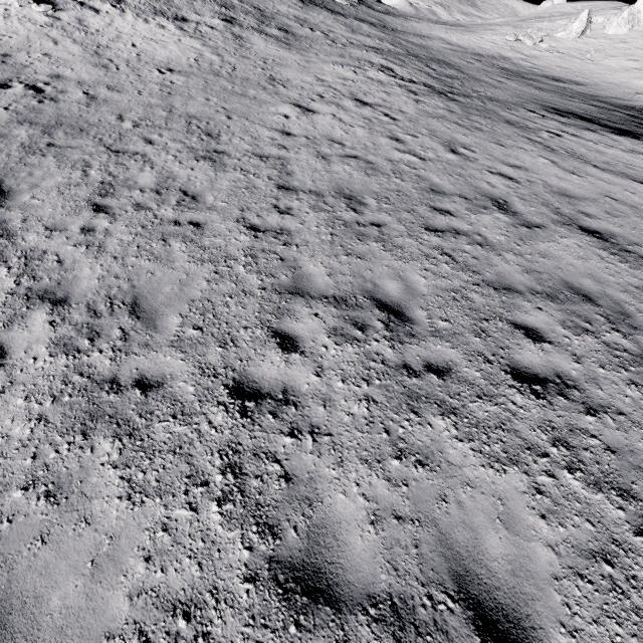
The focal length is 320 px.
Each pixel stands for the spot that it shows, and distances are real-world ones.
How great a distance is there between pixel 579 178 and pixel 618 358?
8.47 meters

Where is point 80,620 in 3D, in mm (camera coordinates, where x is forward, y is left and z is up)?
(2766, 2070, -2571)

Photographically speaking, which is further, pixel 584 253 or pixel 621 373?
pixel 584 253

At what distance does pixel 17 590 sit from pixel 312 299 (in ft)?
15.5

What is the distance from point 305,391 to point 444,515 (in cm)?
215

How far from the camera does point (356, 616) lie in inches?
113

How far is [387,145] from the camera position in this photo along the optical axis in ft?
37.0

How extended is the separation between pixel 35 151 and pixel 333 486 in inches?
469

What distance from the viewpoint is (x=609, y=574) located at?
3.20 metres

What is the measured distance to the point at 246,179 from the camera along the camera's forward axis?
8773mm

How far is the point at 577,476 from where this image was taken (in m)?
3.85

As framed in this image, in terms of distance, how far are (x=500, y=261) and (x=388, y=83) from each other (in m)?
15.8

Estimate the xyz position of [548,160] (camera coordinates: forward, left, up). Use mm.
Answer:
(11648, -8209, 5842)

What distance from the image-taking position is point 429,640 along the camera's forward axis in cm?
280

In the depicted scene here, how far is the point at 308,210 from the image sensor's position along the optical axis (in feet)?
25.8

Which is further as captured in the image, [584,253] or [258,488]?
[584,253]

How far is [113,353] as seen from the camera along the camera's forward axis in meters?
4.67

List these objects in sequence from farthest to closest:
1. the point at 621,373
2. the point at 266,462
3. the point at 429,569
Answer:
the point at 621,373 > the point at 266,462 > the point at 429,569

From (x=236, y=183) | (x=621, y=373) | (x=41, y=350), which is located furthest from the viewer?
(x=236, y=183)

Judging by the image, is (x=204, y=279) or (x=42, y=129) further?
(x=42, y=129)

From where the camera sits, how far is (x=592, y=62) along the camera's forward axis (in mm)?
32812

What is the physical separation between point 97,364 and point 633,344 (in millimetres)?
8470

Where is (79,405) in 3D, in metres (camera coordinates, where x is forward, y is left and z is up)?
(4.10, 3.08, -1.07)
